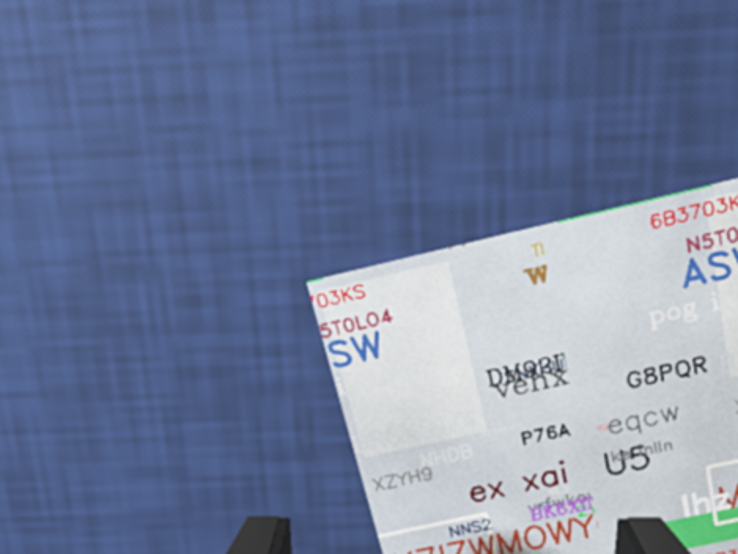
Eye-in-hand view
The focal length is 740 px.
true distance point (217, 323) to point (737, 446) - 131 mm.
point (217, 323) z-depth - 179 mm.
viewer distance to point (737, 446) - 182 mm.
